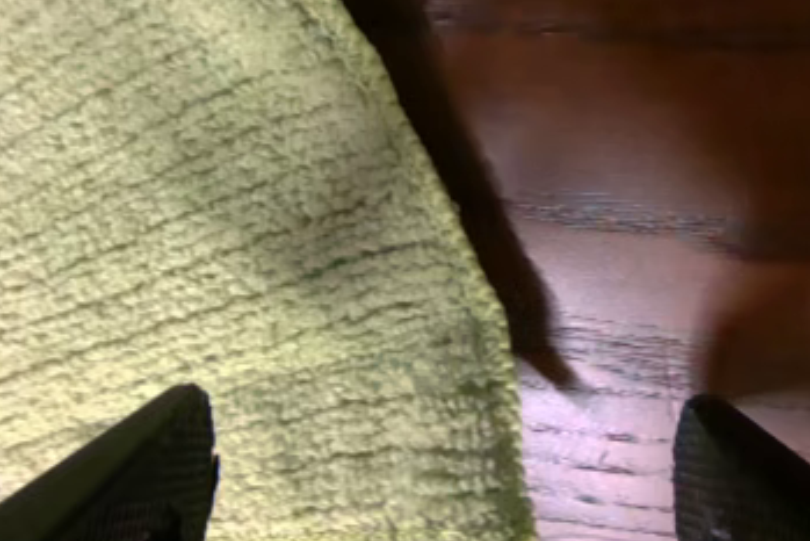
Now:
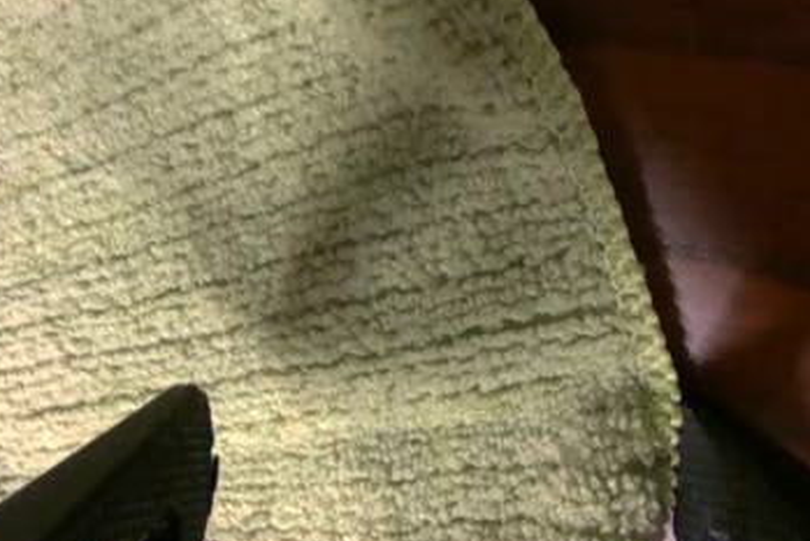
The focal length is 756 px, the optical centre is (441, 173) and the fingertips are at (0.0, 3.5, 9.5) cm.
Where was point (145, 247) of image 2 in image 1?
[51, 223]
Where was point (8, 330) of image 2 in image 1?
out of view
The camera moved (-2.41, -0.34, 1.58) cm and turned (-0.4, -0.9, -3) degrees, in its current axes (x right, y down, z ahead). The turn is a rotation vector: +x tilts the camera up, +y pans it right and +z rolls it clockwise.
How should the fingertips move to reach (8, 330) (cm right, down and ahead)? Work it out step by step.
Match in image 1: out of view, so can't triangulate
Depth by eye ≈ 12.7 cm
Right of the camera = (x − centre x) × depth ÷ focal length = (8 − 441) × 12.7 ÷ 756 = -7.3 cm
Down from the camera = (y − centre y) × depth ÷ focal length = (330 − 173) × 12.7 ÷ 756 = 2.6 cm
Offset = (right, down, depth) − fingertips = (-7.3, 2.6, 12.7) − (0.0, 3.5, 9.5) = (-7.3, -0.9, 3.2) cm
Between the fingers? no
